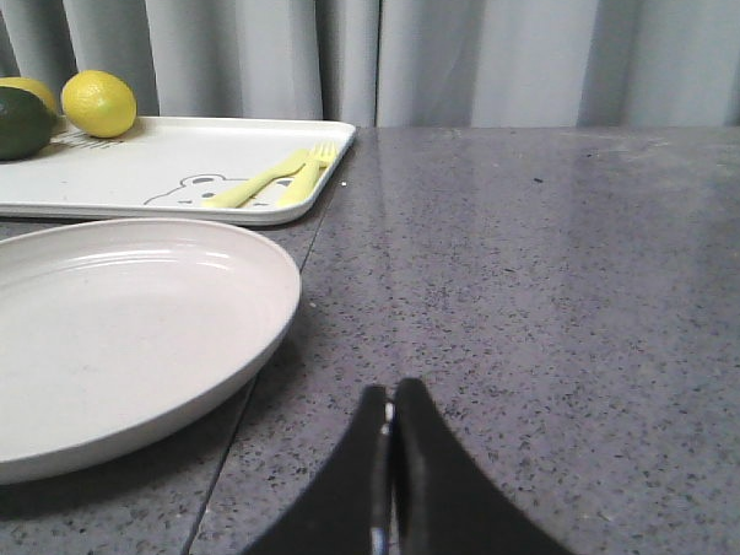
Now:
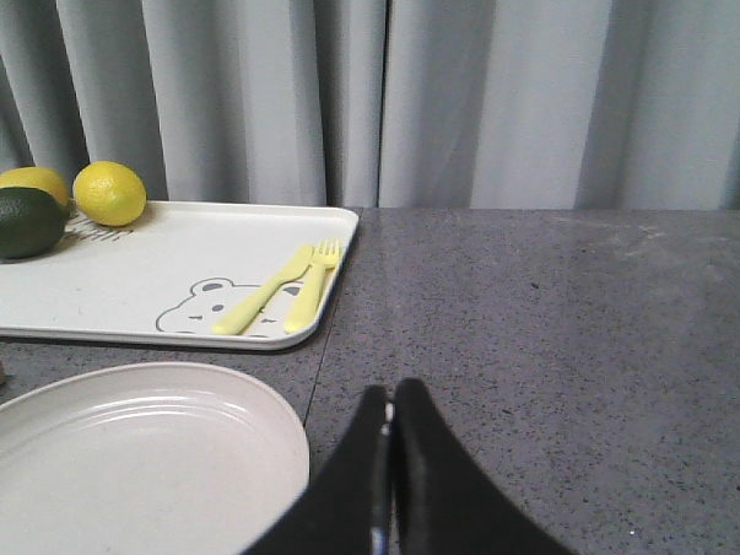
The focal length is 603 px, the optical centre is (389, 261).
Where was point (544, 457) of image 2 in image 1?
[548, 301]
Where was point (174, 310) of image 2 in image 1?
[163, 196]
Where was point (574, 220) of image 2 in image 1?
[578, 134]
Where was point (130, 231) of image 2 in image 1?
[120, 141]
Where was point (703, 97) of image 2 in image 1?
[711, 4]
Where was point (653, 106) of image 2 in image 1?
[659, 16]
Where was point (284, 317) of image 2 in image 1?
[276, 200]
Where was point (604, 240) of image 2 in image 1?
[609, 148]
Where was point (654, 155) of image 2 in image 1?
[660, 69]
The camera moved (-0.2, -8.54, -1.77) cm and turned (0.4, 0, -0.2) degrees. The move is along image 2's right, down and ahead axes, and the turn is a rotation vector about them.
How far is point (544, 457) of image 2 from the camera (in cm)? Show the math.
Match in image 1: (548, 301)
Lens distortion: small
With the camera's turn undone = (548, 301) rotated by (-0.4, 0, 0.2) degrees = (548, 306)
Parallax in y = 306 - 457 = -151 px
Pixels from centre = 306 - 261 = 45 px
Depth = (focal length · move down - pixels from centre · move ahead) / parallax = (603 · (-8.54) - 45 · (-1.77)) / (-151) = (-5149.62 - (-79.65)) / (-151) = -5069.97 / (-151) = 33.6 cm
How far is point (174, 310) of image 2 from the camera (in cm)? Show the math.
Match in image 1: (163, 196)
Lens distortion: small
With the camera's turn undone = (163, 196) rotated by (-0.4, 0, 0.2) degrees = (163, 199)
Parallax in y = 199 - 310 = -111 px
Pixels from centre = 199 - 261 = -62 px
Depth = (focal length · move down - pixels from centre · move ahead) / parallax = (603 · (-8.54) - (-62) · (-1.77)) / (-111) = (-5149.62 - 109.74) / (-111) = -5259.36 / (-111) = 47.4 cm
